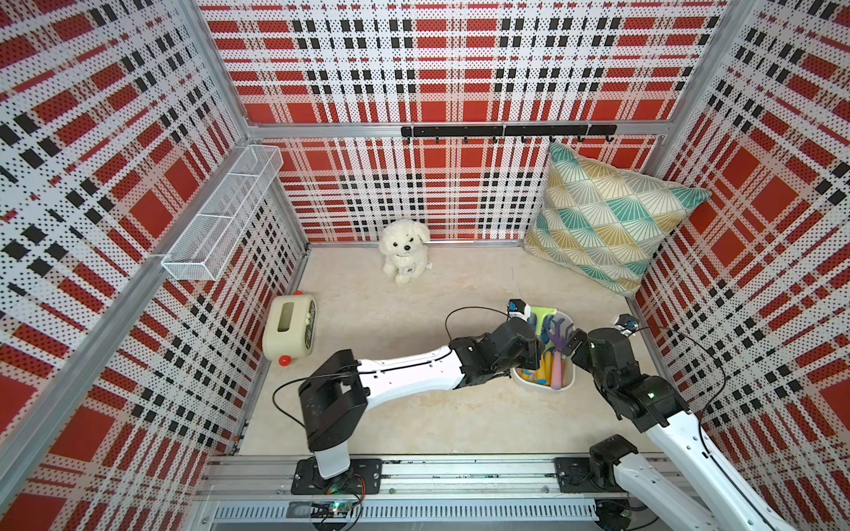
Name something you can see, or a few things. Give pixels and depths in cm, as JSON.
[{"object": "teal yellow patterned pillow", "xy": [601, 220], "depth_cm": 92.4}, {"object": "white plush dog toy", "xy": [403, 244], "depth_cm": 99.5}]
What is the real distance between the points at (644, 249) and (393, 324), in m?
0.768
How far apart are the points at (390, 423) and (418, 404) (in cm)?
8.6
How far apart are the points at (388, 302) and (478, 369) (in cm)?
56.5
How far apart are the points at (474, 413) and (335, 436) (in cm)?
48.2
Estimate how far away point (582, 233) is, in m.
0.978
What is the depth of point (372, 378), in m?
0.467
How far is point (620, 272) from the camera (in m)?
0.993
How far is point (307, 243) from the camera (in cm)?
128.5
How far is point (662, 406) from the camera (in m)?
0.503
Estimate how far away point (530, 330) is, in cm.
60.9
